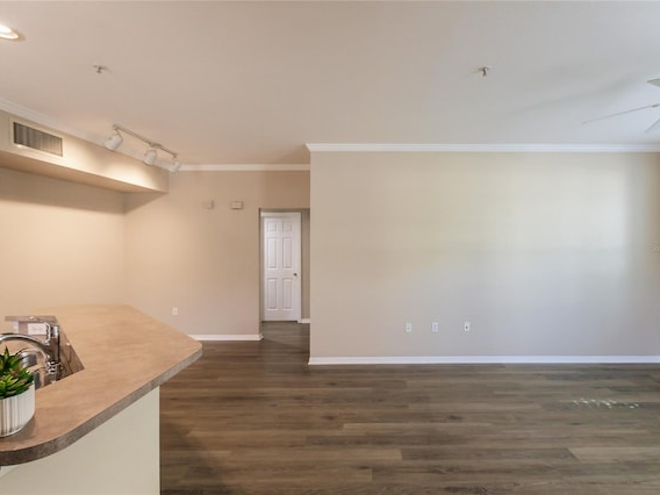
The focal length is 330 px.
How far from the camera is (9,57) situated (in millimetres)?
1992

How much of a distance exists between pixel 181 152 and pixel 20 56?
2279mm

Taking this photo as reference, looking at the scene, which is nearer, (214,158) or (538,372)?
(538,372)

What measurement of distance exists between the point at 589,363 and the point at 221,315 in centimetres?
487

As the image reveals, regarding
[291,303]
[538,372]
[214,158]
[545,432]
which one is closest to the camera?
[545,432]

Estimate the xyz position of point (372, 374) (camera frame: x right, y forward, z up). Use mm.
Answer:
(466, 3697, -1414)

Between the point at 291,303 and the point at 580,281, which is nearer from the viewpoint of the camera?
the point at 580,281

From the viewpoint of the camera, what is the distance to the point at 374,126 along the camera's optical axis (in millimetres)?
3343

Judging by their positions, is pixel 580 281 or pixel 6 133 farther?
pixel 580 281

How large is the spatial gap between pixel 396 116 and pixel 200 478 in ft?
10.5

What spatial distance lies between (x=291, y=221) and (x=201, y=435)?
14.0 ft

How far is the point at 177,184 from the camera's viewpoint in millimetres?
4922

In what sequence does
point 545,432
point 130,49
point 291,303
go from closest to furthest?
point 130,49 < point 545,432 < point 291,303

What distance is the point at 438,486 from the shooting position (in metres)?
2.03

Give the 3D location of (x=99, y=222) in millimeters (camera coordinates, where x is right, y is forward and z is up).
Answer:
(-3131, 4383, 339)

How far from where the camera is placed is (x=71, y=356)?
63.9 inches

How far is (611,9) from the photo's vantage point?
1.70 meters

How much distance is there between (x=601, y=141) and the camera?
3.91 meters

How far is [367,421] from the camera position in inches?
107

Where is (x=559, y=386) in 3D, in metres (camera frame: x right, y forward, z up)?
(2.33, 3.45, -1.41)

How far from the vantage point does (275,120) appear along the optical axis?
312cm

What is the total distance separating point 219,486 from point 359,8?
2.78 m

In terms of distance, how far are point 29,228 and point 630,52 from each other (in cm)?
524
